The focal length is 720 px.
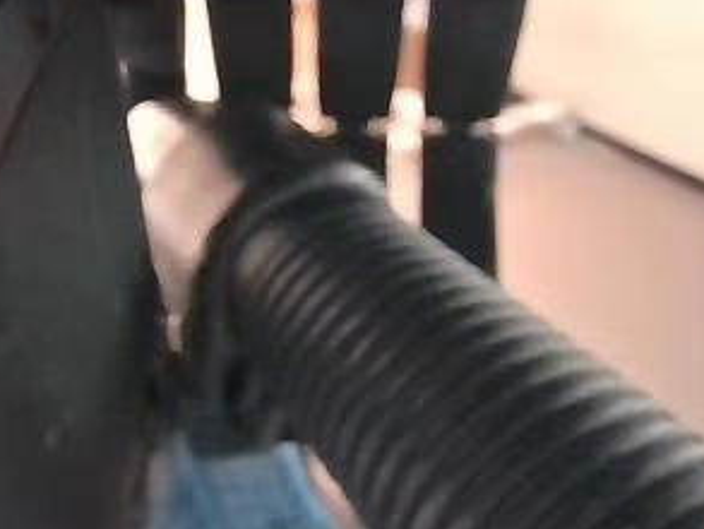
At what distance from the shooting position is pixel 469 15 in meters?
0.120

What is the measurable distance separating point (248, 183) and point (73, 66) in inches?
1.29

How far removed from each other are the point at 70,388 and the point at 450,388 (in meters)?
0.041

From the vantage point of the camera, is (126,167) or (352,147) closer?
(126,167)

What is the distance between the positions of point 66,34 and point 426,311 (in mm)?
46

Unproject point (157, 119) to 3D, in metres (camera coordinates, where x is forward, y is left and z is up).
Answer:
(0.112, 0.031, 0.023)

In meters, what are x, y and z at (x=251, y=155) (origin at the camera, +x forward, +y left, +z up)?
(0.100, 0.014, 0.015)

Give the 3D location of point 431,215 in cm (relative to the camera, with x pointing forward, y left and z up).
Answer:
(13.5, -1.4, 0.9)

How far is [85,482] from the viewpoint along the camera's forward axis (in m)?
0.086

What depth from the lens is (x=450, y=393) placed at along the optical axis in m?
0.072

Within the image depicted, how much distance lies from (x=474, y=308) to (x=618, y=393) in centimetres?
1.7

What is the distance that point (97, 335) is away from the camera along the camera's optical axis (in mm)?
79

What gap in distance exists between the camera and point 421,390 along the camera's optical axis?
7.3 cm

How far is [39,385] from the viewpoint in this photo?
0.075 metres

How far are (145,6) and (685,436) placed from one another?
0.093 m

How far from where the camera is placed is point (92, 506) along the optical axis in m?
0.088

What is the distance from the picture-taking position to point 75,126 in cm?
6.9

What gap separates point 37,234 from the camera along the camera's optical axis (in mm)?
67
